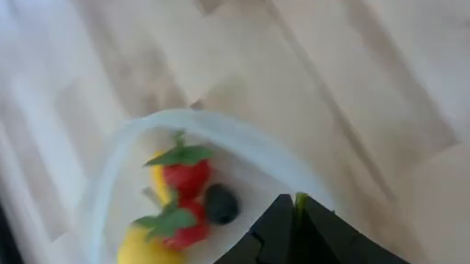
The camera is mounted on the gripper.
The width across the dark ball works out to 21 mm.
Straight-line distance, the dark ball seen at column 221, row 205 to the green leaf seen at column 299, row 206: 98 mm.
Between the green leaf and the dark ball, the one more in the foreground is the green leaf.
